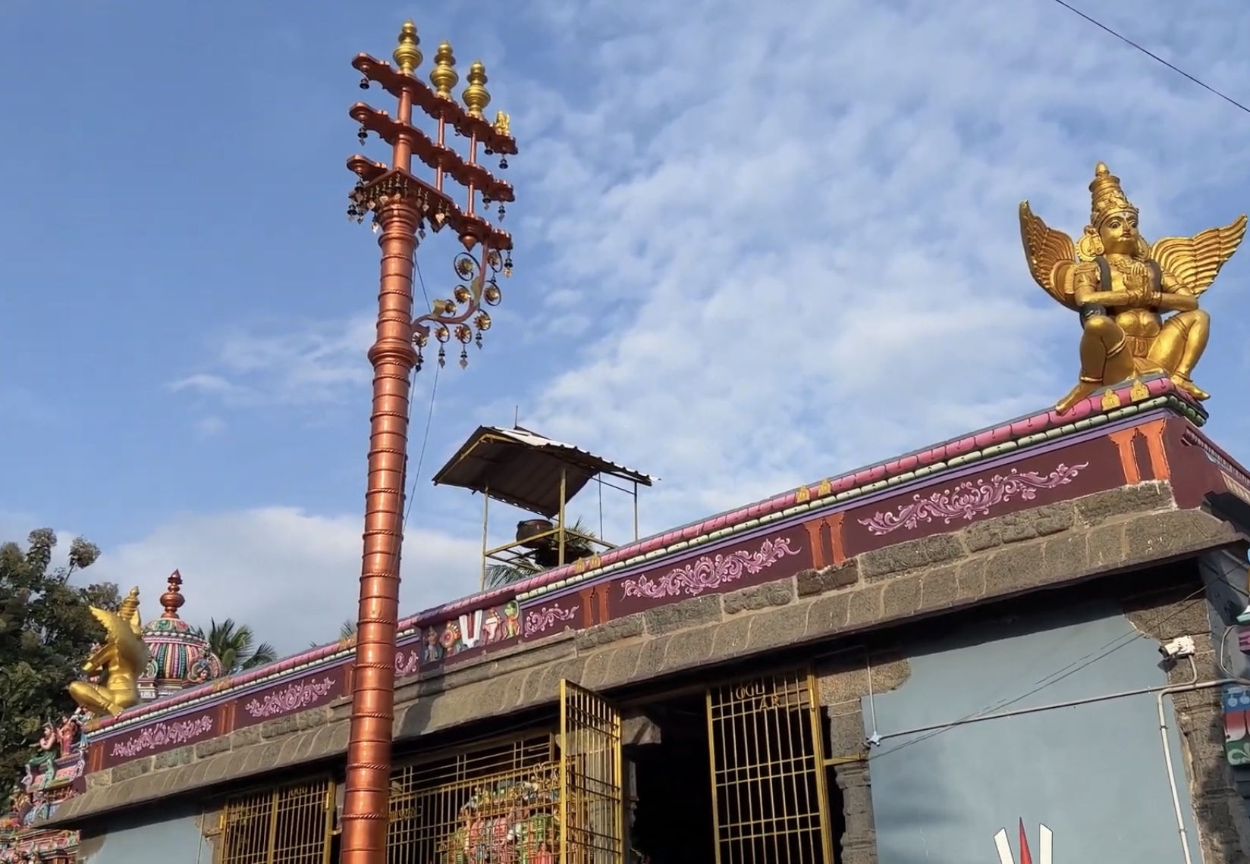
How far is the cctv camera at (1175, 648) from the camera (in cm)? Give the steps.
Edges: (1159, 649), (1194, 641)
True size ~ 23.1 cm
Apparent size = sqrt((1194 - 1159)**2 + (649 - 641)**2) = 36 px
Focal length ~ 1290 px
Depth = focal length * true size / apparent size = 1290 * 23.1 / 36 = 827.8 cm
